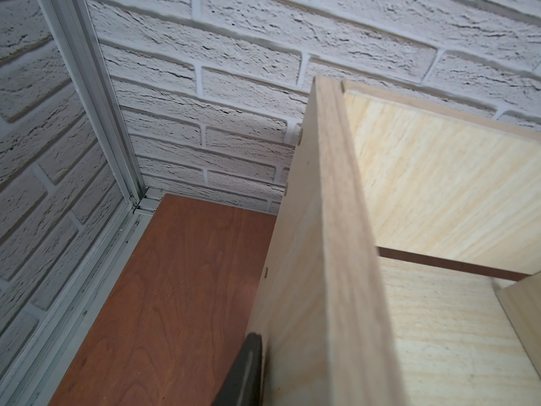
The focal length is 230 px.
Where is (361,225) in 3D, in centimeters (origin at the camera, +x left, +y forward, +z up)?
(-2.4, 5.9, -0.6)

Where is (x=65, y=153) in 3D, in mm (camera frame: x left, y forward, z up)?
(298, 362, 69)

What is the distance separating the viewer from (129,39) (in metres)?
0.332

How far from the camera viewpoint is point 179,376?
32.0 centimetres

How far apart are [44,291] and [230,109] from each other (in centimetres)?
38.5

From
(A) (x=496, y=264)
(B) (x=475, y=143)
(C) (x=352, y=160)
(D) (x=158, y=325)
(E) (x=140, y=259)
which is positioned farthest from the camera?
(E) (x=140, y=259)

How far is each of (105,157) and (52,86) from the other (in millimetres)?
135

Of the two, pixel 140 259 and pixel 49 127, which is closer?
pixel 49 127

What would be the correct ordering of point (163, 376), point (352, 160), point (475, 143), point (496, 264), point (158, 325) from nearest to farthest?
point (352, 160) → point (475, 143) → point (496, 264) → point (163, 376) → point (158, 325)

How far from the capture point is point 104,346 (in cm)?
33.1

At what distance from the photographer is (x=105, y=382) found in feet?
1.010

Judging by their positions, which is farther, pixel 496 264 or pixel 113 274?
pixel 113 274

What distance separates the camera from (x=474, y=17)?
0.253 metres

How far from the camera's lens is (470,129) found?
0.327 feet

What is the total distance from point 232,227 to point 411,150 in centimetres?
39.8

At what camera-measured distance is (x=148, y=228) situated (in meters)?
0.448

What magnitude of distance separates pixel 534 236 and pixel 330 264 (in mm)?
180

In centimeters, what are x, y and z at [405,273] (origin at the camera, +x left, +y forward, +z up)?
(-11.1, 17.8, -5.4)

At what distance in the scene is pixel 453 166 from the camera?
0.368ft

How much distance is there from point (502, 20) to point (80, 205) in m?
0.644

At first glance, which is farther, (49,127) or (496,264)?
(49,127)

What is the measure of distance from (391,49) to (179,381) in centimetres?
49.9

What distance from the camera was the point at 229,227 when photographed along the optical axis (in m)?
0.473
